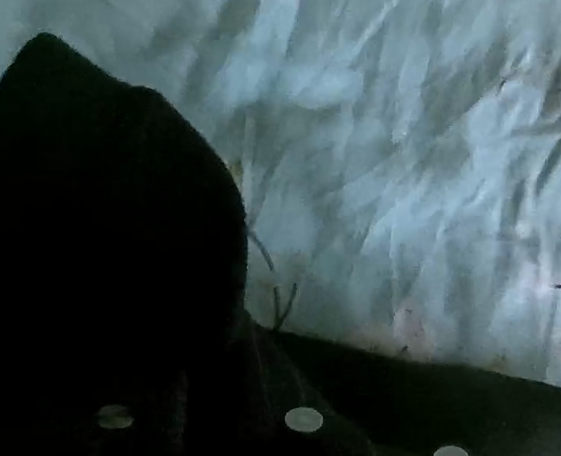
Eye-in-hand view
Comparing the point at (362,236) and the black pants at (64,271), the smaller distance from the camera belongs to the black pants at (64,271).
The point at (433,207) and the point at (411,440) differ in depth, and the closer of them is the point at (411,440).
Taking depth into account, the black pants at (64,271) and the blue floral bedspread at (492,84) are 23 cm apart.
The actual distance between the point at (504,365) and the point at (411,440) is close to 6 cm.
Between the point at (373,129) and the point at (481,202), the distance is 6 cm.
